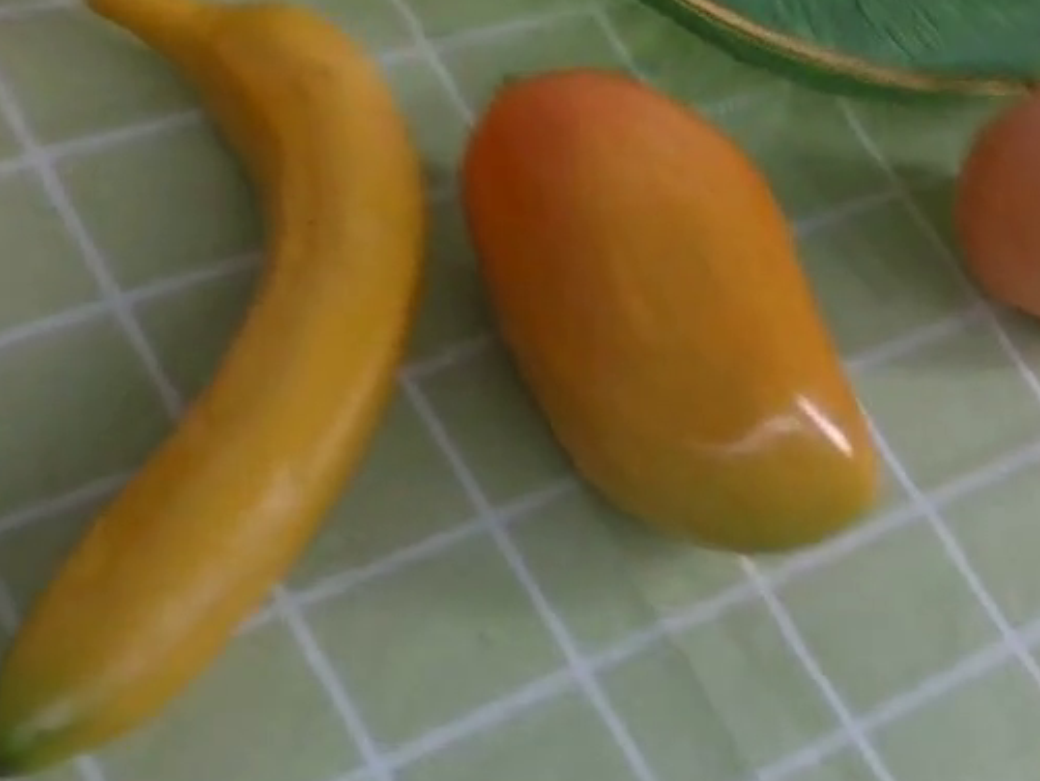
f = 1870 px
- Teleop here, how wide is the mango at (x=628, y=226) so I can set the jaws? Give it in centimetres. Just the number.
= 6.3
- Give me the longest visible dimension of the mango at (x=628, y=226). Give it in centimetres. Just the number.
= 11.1
